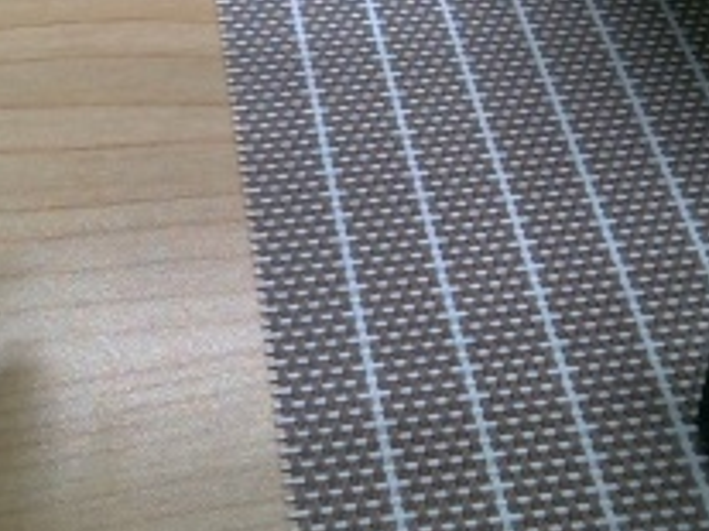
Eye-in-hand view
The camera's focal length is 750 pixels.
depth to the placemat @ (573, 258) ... 116 mm
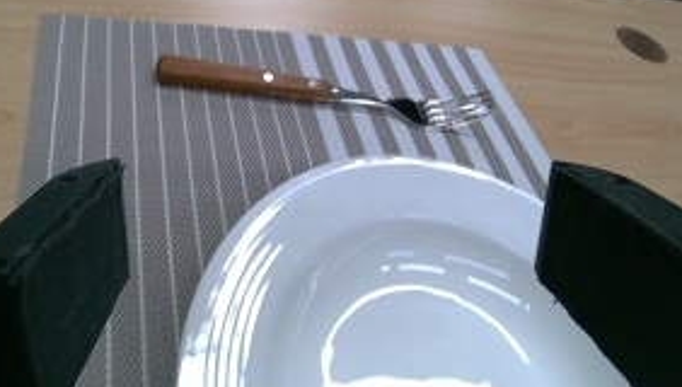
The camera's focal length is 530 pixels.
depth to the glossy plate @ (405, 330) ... 230 mm
